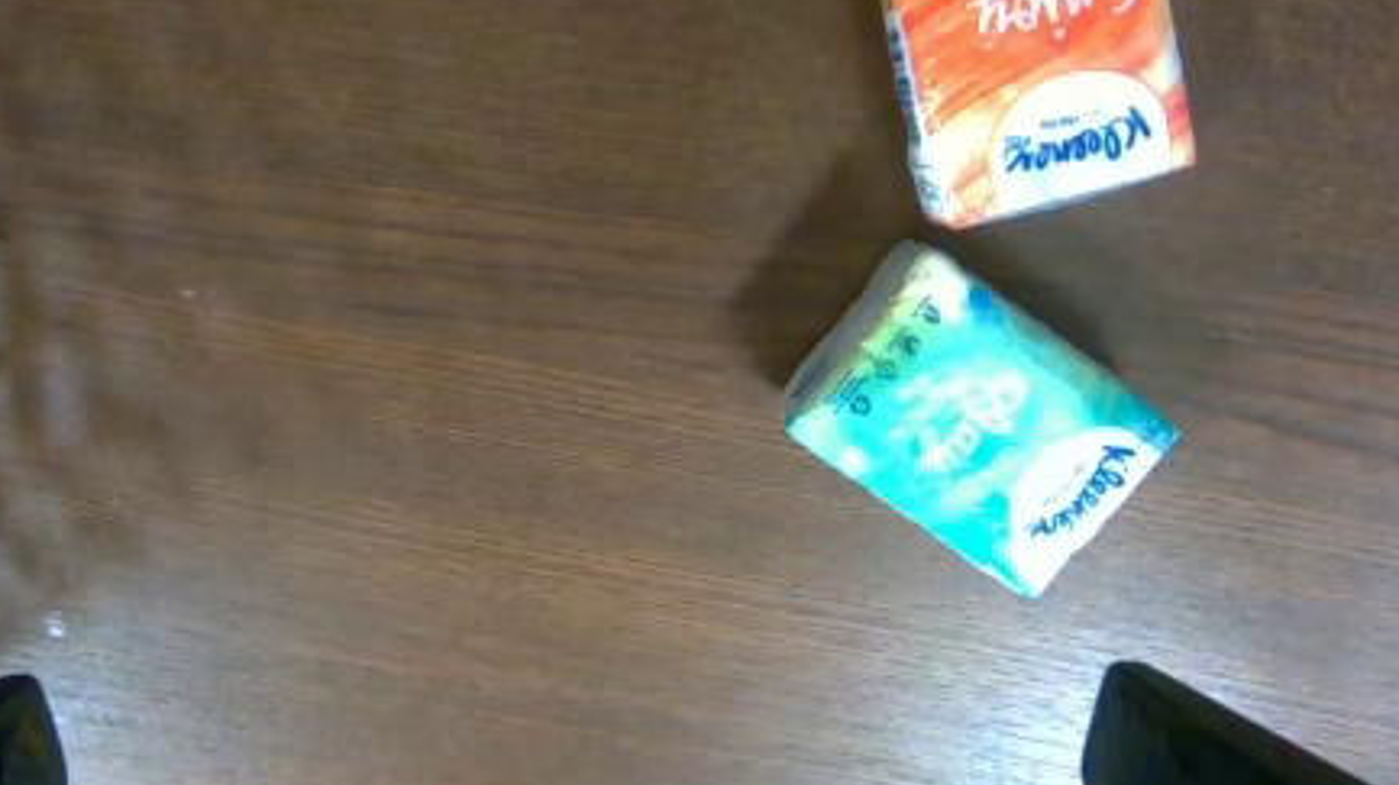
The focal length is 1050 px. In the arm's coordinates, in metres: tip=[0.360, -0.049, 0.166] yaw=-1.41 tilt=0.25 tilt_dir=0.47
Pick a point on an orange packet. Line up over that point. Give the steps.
Orange packet: pixel (1035, 50)
Going straight down, the gripper lands at: (633, 340)
Offset right in the image ≈ 0.082 m
Offset up in the image ≈ 0.070 m
Image right, in the arm's axes = (cos(yaw), sin(yaw)) = (cos(-1.41), sin(-1.41)) = (0.160, -0.987)
Image up, in the arm's axes = (-sin(yaw), cos(yaw)) = (0.987, 0.160)
Move = offset right · image right + offset up · image up = 0.082 · (0.160, -0.987) + 0.070 · (0.987, 0.160) = (0.082, -0.070) m
New position = tip + move = (0.360, -0.049) + (0.082, -0.070) = (0.442, -0.119) m
Distance to move = √(0.082² + (-0.070)²) = 0.108 m
Already lined up (within 0.02 m)? 0.108 ≥ 0.02, so no
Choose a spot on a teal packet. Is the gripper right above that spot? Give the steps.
Teal packet: pixel (948, 402)
Going straight down, the gripper lands at: (633, 340)
Offset right in the image ≈ 0.071 m
Offset up in the image ≈ -0.006 m
Image right, in the arm's axes = (cos(yaw), sin(yaw)) = (cos(-1.41), sin(-1.41)) = (0.160, -0.987)
Image up, in the arm's axes = (-sin(yaw), cos(yaw)) = (0.987, 0.160)
Move = offset right · image right + offset up · image up = 0.071 · (0.160, -0.987) + (-0.006) · (0.987, 0.160) = (0.005, -0.071) m
New position = tip + move = (0.360, -0.049) + (0.005, -0.071) = (0.365, -0.120) m
Distance to move = √(0.005² + (-0.071)²) = 0.071 m
Lined up (within 0.02 m)? 0.071 ≥ 0.02, so no
